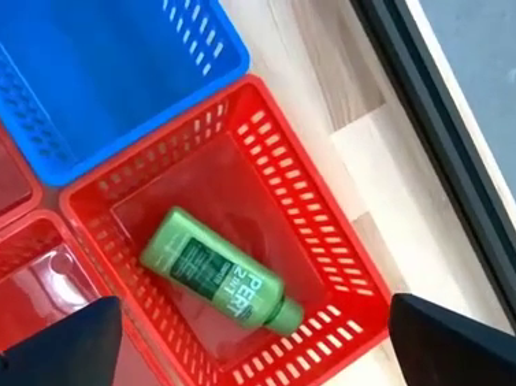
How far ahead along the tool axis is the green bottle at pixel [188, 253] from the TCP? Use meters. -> 0.129 m
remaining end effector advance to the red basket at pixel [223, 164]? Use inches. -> 6.8 in
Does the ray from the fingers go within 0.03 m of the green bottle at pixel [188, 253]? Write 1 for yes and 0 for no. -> 0
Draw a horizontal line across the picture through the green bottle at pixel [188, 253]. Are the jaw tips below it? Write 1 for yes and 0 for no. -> 1
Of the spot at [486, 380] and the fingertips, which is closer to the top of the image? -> The fingertips
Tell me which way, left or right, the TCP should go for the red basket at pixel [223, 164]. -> Left
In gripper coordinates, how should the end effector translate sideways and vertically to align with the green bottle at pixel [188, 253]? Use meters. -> 0.030 m left, then 0.034 m down
